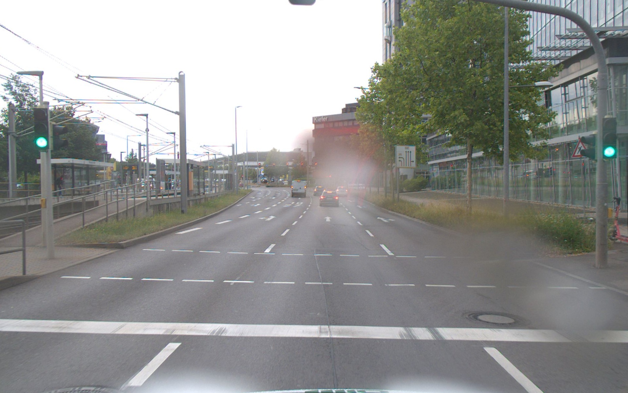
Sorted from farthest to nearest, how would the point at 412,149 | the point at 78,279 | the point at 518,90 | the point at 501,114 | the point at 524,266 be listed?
1. the point at 412,149
2. the point at 501,114
3. the point at 518,90
4. the point at 524,266
5. the point at 78,279

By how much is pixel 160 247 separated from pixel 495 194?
41.6m

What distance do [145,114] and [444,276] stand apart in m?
19.6

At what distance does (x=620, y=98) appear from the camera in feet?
96.0

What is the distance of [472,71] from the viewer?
2062 cm

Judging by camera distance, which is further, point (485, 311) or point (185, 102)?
point (185, 102)

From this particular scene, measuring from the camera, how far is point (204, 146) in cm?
7786

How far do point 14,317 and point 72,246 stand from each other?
23.3 feet

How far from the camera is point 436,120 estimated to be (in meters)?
21.8

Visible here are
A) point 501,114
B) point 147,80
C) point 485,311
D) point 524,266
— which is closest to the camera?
point 485,311

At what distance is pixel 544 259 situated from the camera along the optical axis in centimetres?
1264

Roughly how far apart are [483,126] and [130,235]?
44.0 feet

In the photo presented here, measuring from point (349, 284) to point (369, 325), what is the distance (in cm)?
272

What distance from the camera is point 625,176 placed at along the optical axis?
28.5 m

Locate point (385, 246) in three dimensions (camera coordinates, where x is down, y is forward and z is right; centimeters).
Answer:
(148, 1534, 192)

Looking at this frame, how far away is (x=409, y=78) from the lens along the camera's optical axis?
22012 millimetres

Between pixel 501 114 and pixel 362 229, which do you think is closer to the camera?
pixel 501 114

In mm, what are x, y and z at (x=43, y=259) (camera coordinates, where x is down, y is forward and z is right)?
(1316, 11023, -5756)

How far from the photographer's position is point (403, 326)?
247 inches

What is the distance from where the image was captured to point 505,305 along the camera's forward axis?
7.61 meters

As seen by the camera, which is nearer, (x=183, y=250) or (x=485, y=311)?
(x=485, y=311)

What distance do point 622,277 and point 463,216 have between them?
37.2 feet

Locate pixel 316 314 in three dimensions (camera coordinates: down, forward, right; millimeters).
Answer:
(1516, 6919, -35)
